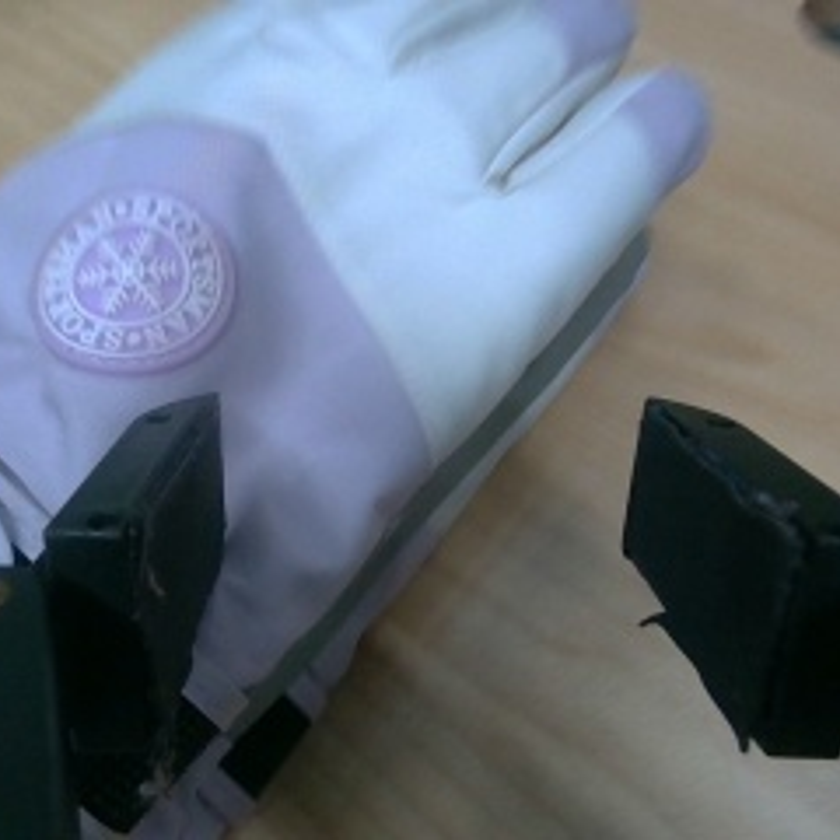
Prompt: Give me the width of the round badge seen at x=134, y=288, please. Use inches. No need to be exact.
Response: 1

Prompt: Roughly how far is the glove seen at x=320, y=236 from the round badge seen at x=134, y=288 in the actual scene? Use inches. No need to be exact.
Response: 1

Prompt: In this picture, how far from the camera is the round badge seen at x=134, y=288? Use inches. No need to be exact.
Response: 3

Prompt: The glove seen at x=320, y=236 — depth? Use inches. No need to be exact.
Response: 4

